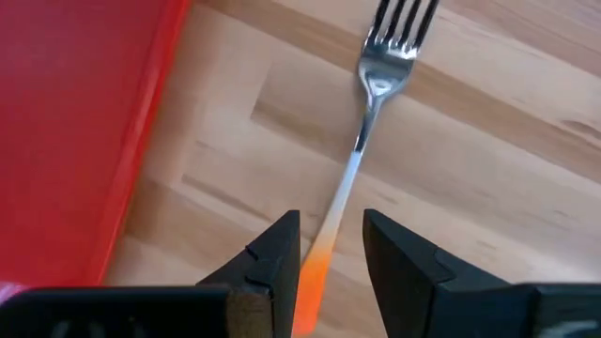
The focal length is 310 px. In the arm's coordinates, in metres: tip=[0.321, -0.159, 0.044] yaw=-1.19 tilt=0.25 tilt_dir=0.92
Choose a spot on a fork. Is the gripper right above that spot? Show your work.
Fork: at (391, 50)
Where the gripper would land: (339, 189)
Gap right in the image ≈ 0.023 m
Gap up in the image ≈ 0.069 m
Image right, in the arm's axes = (cos(yaw), sin(yaw)) = (cos(-1.19), sin(-1.19)) = (0.372, -0.928)
Image up, in the arm's axes = (-sin(yaw), cos(yaw)) = (0.928, 0.372)
Move = gap right · image right + gap up · image up = 0.023 · (0.372, -0.928) + 0.069 · (0.928, 0.372) = (0.073, 0.004) m
Goal = tip + move = (0.321, -0.159) + (0.073, 0.004) = (0.394, -0.155) m
Distance to move = √(0.073² + 0.004²) = 0.073 m
Lined up (within 0.02 m)? 0.073 ≥ 0.02, so no
